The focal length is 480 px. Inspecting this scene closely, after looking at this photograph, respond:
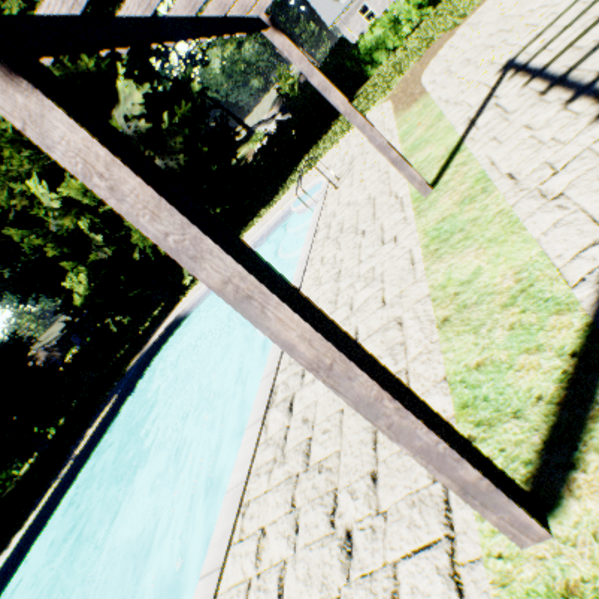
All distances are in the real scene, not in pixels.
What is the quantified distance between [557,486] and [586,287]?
4.24ft

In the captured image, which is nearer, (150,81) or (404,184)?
(404,184)

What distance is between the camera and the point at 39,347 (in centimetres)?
6298

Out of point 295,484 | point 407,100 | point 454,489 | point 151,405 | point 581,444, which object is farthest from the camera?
point 151,405

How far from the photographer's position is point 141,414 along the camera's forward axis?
657 inches

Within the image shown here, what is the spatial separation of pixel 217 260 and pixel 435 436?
1126 mm

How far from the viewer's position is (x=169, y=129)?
64.7 ft

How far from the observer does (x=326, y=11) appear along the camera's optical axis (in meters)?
42.1

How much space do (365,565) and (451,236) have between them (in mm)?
3200

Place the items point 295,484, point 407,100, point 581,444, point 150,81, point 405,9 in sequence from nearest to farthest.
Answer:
point 581,444 → point 295,484 → point 407,100 → point 150,81 → point 405,9

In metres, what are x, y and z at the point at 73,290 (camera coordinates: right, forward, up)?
(-10.68, 22.67, 0.51)

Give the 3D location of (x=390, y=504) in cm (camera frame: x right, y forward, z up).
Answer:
(57, 308, -126)

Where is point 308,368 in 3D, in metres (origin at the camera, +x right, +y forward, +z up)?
(0.04, 1.88, -0.26)

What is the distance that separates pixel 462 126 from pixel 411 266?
3262mm

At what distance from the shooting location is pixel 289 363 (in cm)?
606

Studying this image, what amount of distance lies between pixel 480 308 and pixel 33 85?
3.25 metres

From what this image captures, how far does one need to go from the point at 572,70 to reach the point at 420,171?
2400 millimetres

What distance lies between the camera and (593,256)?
10.2 feet

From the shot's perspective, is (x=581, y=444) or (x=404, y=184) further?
(x=404, y=184)

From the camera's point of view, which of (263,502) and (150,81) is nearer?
(263,502)

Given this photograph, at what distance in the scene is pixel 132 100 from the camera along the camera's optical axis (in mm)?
19307

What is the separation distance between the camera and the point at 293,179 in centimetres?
2008

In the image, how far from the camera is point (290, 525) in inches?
148
